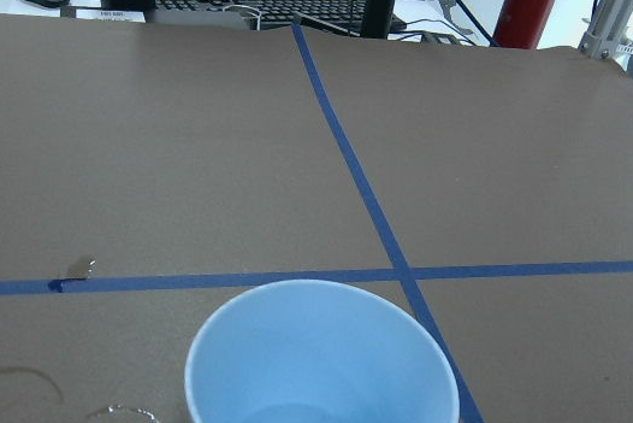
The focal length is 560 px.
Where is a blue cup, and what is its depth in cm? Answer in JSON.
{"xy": [324, 398], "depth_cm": 21.2}
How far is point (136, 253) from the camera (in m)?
0.308
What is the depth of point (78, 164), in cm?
36.6
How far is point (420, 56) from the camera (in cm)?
61.6
